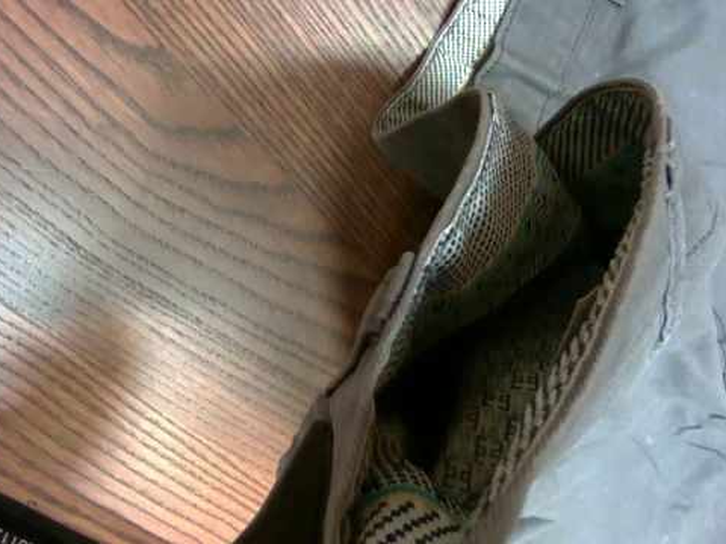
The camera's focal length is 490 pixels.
Q: distance camera the point at (251, 133)
[mm]
A: around 194 millimetres
Q: Distance, the point at (363, 138) to the point at (24, 339)? [mm]
A: around 168 millimetres
Q: hey which is further back, the point at (273, 343) or the point at (179, 159)
A: the point at (273, 343)
Q: I'd like the distance from the camera to the point at (11, 296). [mm]
A: around 195 millimetres
Q: Compute the depth of the point at (363, 138) in camera coordinates. [mm]
A: around 204 millimetres
